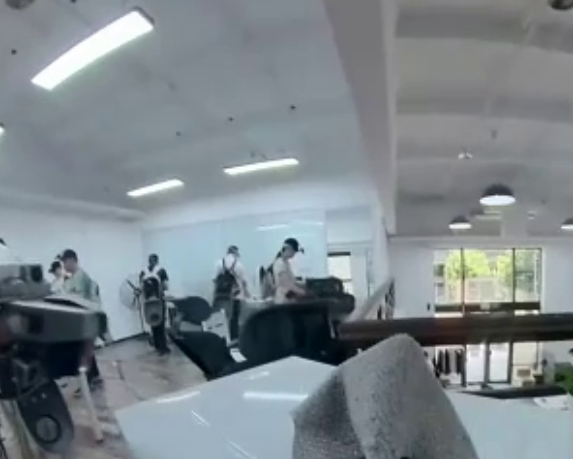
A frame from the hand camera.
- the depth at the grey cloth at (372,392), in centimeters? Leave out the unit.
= 9.0
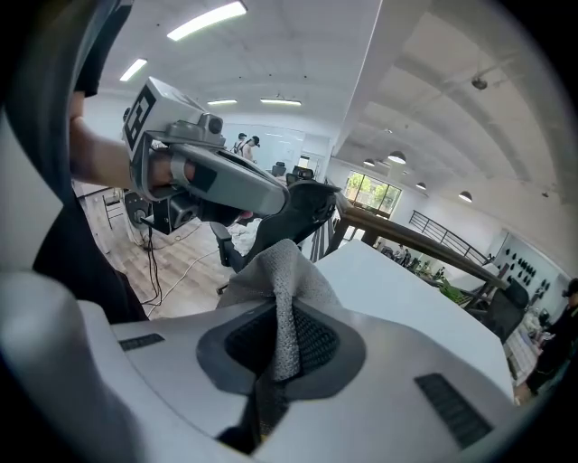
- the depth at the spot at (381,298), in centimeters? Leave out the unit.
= 15.3
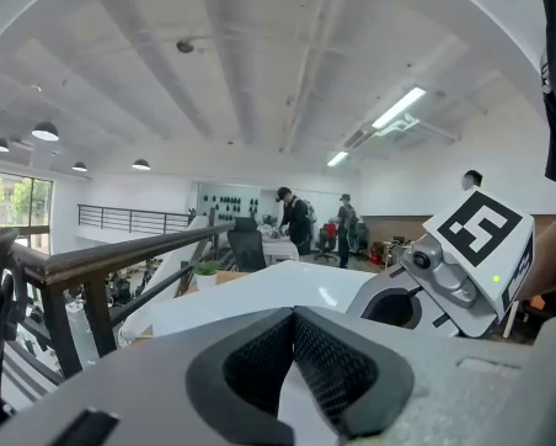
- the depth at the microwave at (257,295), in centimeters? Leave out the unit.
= 34.7
